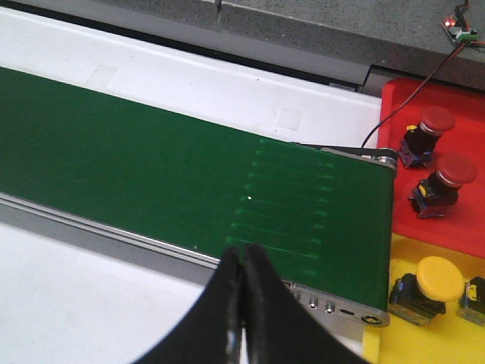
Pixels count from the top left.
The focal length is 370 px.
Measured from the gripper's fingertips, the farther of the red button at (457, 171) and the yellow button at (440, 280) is the red button.
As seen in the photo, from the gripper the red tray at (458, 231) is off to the right.
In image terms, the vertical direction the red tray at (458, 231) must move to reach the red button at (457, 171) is up.
